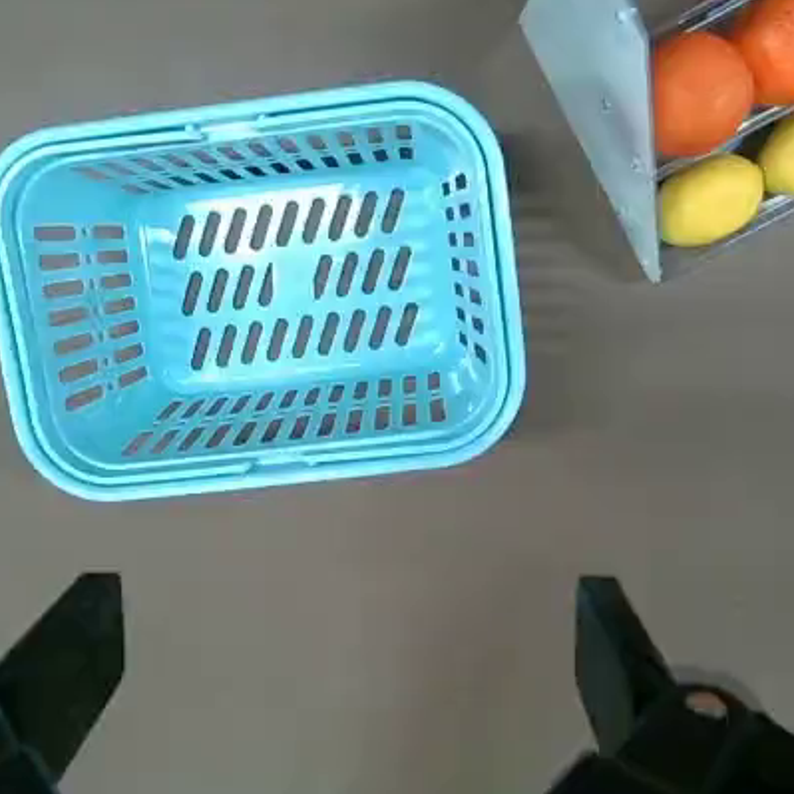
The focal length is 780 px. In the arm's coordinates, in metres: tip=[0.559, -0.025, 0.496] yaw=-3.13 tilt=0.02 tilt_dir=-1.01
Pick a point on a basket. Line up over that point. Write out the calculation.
Basket: pixel (255, 116)
Spot straight below the gripper: (403, 335)
Offset right in the image ≈ -0.083 m
Offset up in the image ≈ 0.149 m
Image right, in the arm's axes = (cos(yaw), sin(yaw)) = (cos(-3.13), sin(-3.13)) = (-1.000, -0.012)
Image up, in the arm's axes = (-sin(yaw), cos(yaw)) = (0.012, -1.000)
Move = offset right × image right + offset up × image up = -0.083 × (-1.000, -0.012) + 0.149 × (0.012, -1.000) = (0.085, -0.148) m
Goal = tip + move = (0.559, -0.025) + (0.085, -0.148) = (0.644, -0.173) m
Distance to move = √(0.085² + (-0.148)²) = 0.171 m
Lined up before moving (within 0.02 m)? 0.171 ≥ 0.02, so no
